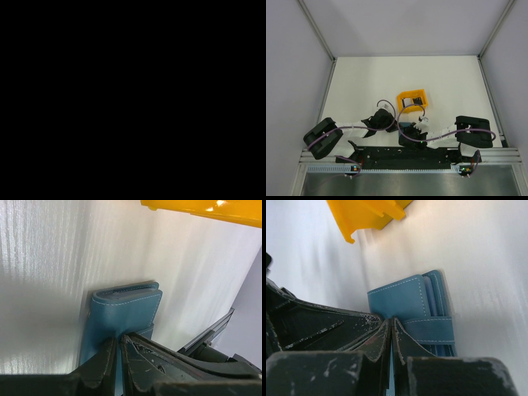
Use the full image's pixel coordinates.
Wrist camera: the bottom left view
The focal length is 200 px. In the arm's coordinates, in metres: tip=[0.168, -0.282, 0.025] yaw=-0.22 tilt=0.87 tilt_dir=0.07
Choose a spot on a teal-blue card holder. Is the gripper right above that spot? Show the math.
Teal-blue card holder: at (124, 312)
Going straight down, the gripper lands at: (101, 330)
Offset right in the picture ~ 0.011 m
Offset up in the picture ~ 0.018 m
Picture right, in the arm's axes = (cos(yaw), sin(yaw)) = (cos(-0.22), sin(-0.22)) = (0.976, -0.218)
Picture up, in the arm's axes = (-sin(yaw), cos(yaw)) = (0.218, 0.976)
Move = offset right * picture right + offset up * picture up = 0.011 * (0.976, -0.218) + 0.018 * (0.218, 0.976) = (0.015, 0.015) m
Goal = tip + move = (0.168, -0.282) + (0.015, 0.015) = (0.183, -0.267) m
Distance to move = sqrt(0.015**2 + 0.015**2) = 0.021 m
Lined up (within 0.02 m)? 0.021 >= 0.02, so no
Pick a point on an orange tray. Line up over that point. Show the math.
Orange tray: at (217, 205)
Going straight down, the gripper lands at: (101, 330)
Offset right in the picture ~ 0.025 m
Offset up in the picture ~ 0.090 m
Picture right, in the arm's axes = (cos(yaw), sin(yaw)) = (cos(-0.22), sin(-0.22)) = (0.976, -0.218)
Picture up, in the arm's axes = (-sin(yaw), cos(yaw)) = (0.218, 0.976)
Move = offset right * picture right + offset up * picture up = 0.025 * (0.976, -0.218) + 0.090 * (0.218, 0.976) = (0.044, 0.082) m
Goal = tip + move = (0.168, -0.282) + (0.044, 0.082) = (0.212, -0.200) m
Distance to move = sqrt(0.044**2 + 0.082**2) = 0.093 m
Lined up to begin with (within 0.02 m)? 0.093 >= 0.02, so no
